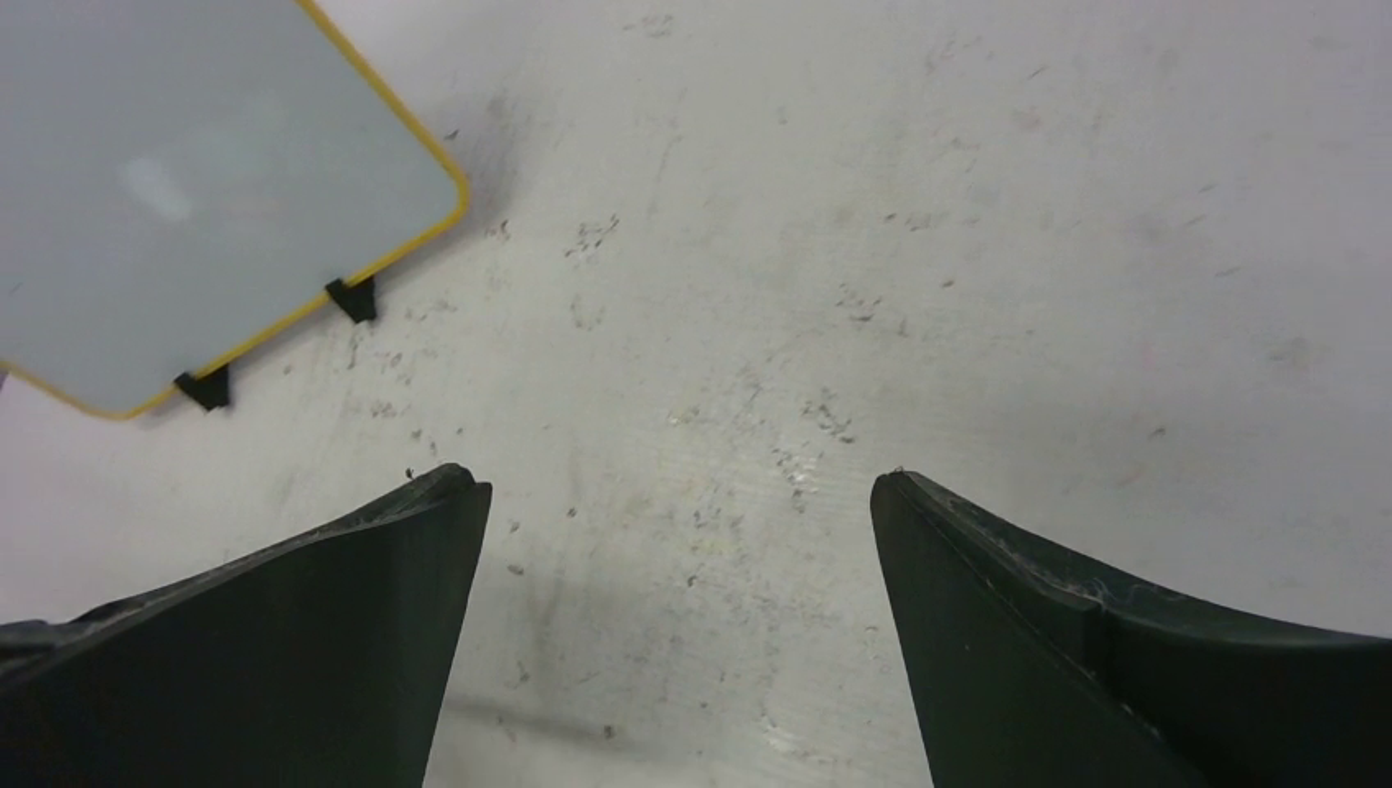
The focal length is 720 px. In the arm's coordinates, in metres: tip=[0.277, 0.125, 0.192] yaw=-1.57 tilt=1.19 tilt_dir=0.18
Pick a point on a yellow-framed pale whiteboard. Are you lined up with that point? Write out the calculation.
Yellow-framed pale whiteboard: pixel (228, 176)
Going straight down, the gripper lands at: (859, 539)
Offset right in the picture ≈ -0.319 m
Offset up in the picture ≈ 0.204 m
Picture right, in the arm's axes = (cos(yaw), sin(yaw)) = (cos(-1.57), sin(-1.57)) = (0.001, -1.000)
Picture up, in the arm's axes = (-sin(yaw), cos(yaw)) = (1.000, 0.001)
Move = offset right × picture right + offset up × picture up = -0.319 × (0.001, -1.000) + 0.204 × (1.000, 0.001) = (0.204, 0.319) m
New position = tip + move = (0.277, 0.125) + (0.204, 0.319) = (0.481, 0.444) m
Length of the move = √(0.204² + 0.319²) = 0.379 m
Lined up (within 0.02 m)? 0.379 ≥ 0.02, so no
